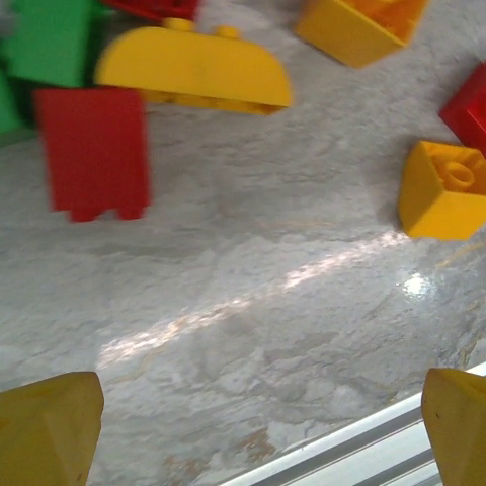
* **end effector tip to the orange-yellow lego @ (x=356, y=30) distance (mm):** 120
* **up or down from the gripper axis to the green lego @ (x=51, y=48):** up
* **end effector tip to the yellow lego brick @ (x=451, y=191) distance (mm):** 115
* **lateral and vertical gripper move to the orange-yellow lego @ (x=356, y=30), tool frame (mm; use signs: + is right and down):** (32, -79)
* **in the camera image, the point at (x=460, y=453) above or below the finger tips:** below
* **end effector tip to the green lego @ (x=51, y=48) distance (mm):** 118
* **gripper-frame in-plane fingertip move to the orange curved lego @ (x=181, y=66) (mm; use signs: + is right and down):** (-26, -68)
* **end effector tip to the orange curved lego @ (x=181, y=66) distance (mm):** 102
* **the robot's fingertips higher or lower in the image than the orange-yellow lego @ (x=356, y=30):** lower
